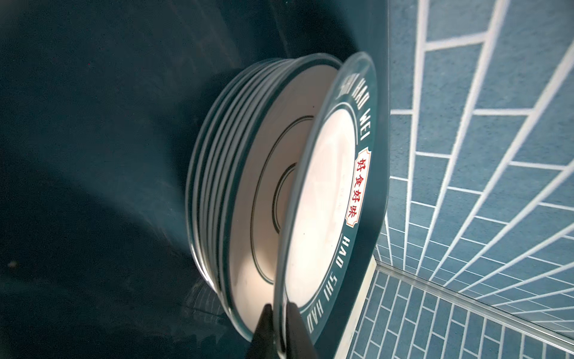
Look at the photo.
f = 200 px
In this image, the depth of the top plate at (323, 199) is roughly 16.1 cm.
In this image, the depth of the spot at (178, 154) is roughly 11.4 cm.
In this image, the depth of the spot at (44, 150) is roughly 7.6 cm.
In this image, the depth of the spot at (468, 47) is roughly 14.7 cm.
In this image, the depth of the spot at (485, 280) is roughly 49.1 cm.
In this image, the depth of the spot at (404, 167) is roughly 28.9 cm.
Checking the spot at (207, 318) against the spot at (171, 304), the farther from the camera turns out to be the spot at (207, 318).
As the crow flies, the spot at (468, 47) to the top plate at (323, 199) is 14.7 cm.
